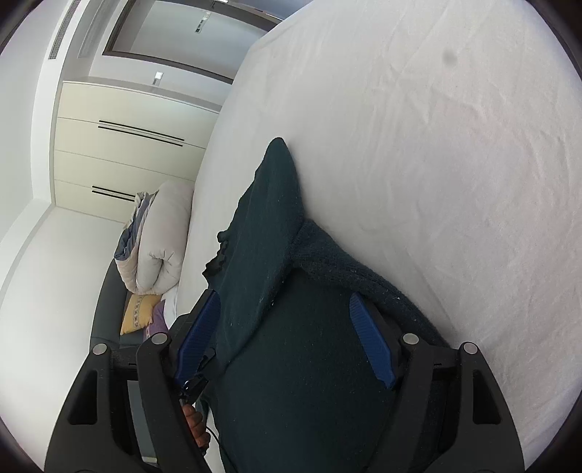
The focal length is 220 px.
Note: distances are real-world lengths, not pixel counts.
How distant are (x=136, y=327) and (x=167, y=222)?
36.20 inches

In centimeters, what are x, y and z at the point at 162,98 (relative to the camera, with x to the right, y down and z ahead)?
(-112.1, -127.0, 153.1)

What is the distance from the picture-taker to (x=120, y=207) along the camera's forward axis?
2.178 meters

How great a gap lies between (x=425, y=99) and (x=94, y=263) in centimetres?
272.6

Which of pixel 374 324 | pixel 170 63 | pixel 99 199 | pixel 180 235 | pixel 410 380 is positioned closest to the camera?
pixel 410 380

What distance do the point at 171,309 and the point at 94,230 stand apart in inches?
71.82

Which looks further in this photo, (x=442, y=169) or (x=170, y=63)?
(x=170, y=63)

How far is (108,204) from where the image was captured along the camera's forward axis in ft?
6.828

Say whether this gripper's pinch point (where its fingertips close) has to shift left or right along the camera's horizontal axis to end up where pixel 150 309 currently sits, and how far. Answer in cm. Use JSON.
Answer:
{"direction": "left", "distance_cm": 96.0}

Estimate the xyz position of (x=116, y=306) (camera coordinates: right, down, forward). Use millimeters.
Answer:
(-1502, 599, 1520)

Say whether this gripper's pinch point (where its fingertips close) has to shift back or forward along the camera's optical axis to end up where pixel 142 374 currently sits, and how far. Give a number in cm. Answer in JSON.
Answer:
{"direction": "back", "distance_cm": 7.7}

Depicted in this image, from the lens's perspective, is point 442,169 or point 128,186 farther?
point 128,186

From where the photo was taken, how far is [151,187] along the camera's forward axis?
215.5 centimetres

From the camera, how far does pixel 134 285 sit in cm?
141.3

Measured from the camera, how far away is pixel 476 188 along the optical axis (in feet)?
0.249

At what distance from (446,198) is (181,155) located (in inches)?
93.45

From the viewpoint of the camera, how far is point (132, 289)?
4.754 ft

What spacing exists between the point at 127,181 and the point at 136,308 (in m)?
1.448

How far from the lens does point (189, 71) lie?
5.577 feet

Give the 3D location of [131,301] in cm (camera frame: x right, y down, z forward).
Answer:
(-129.4, 52.6, 151.5)

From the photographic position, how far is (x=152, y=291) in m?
1.442

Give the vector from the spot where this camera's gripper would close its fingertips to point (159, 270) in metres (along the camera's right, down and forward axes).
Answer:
(-0.780, 0.157, 1.088)

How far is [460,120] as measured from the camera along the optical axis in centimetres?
8.2

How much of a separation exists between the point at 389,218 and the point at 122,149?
8.255ft

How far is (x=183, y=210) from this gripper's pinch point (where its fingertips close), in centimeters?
133.9

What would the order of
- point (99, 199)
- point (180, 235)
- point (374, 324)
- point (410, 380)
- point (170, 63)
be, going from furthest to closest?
point (99, 199) → point (170, 63) → point (180, 235) → point (374, 324) → point (410, 380)
